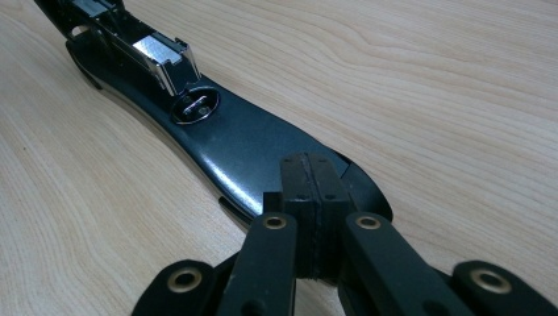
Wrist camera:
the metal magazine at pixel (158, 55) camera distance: 129 millimetres
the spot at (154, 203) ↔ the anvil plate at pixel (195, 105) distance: 53 millimetres
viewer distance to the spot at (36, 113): 187 millimetres
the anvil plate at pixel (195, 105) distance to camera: 150 millimetres
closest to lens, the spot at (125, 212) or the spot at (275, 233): the spot at (275, 233)
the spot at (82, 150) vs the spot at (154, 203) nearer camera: the spot at (154, 203)
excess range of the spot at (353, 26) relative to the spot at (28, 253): 76 millimetres
